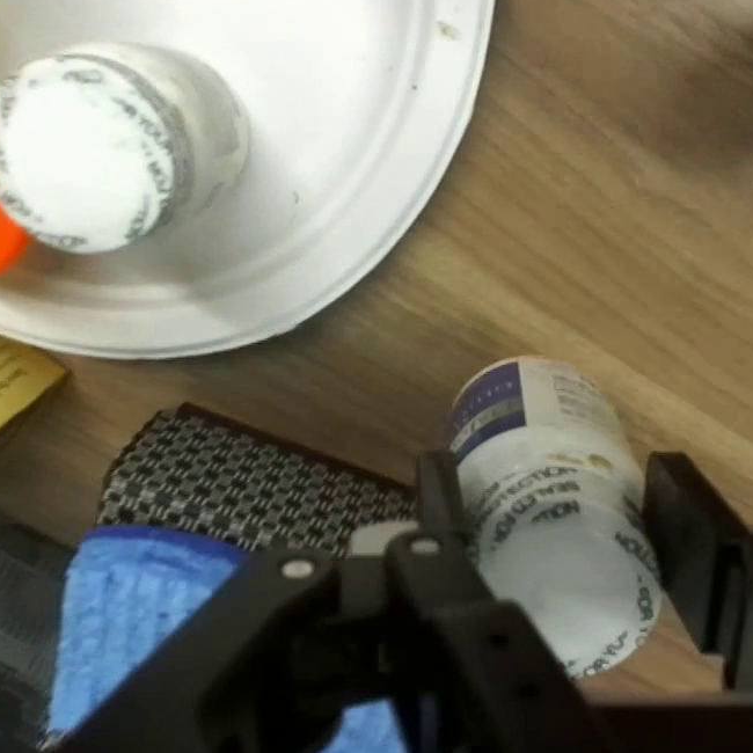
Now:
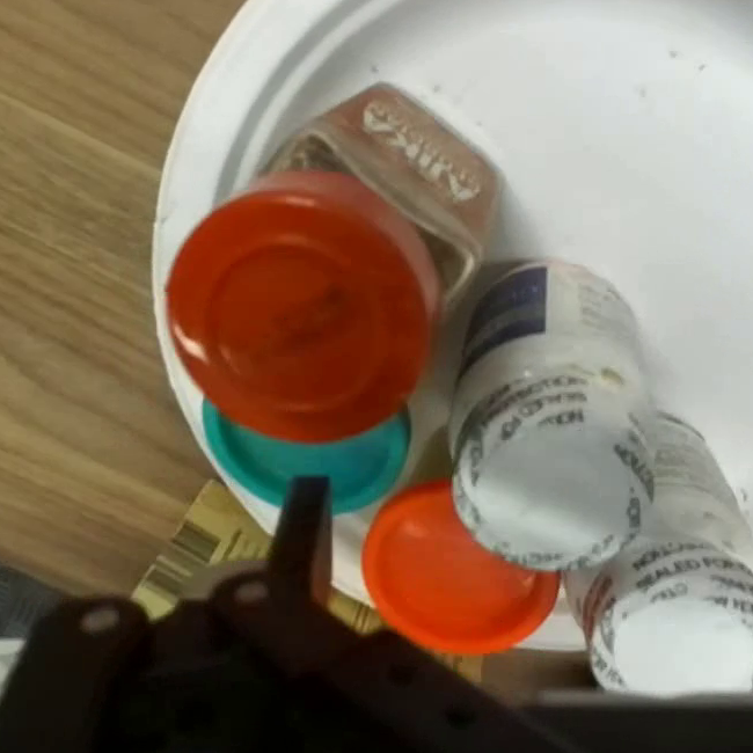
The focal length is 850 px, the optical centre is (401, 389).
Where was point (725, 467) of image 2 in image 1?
[278, 166]
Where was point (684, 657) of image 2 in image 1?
[78, 195]
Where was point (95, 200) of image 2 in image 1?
out of view
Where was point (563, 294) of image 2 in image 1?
out of view
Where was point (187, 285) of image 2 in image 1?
out of view
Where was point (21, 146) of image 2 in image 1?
out of view
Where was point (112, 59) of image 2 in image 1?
out of view
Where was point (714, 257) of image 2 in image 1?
out of view
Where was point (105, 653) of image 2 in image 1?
on the gripper
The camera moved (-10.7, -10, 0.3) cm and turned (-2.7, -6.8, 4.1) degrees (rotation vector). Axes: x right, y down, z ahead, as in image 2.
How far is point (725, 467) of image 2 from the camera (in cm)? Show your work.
Same point in image 1: (278, 166)
Lens distortion: small
Corrected for the turn = (278, 166) rotated by (2.7, 6.8, -4.1) degrees = (362, 131)
Disparity in x = 362 - 725 = -363 px
Pixels from centre = 362 - 401 = -39 px
Depth = (focal length * move right - pixels from centre * move ahead) / disparity = (850 * (-10.7) - (-39) * 0.3) / (-363) = (-9095 - (-11.7)) / (-363) = -9083.3 / (-363) = 25.0 cm
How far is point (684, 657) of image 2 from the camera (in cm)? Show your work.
Same point in image 1: (78, 195)
Lens distortion: small
Corrected for the turn = (78, 195) rotated by (2.7, 6.8, -4.1) degrees = (172, 180)
Disparity in x = 172 - 684 = -512 px
Pixels from centre = 172 - 401 = -229 px
Depth = (focal length * move right - pixels from centre * move ahead) / disparity = (850 * (-10.7) - (-229) * 0.3) / (-512) = (-9095 - (-68.7)) / (-512) = -9026.3 / (-512) = 17.6 cm
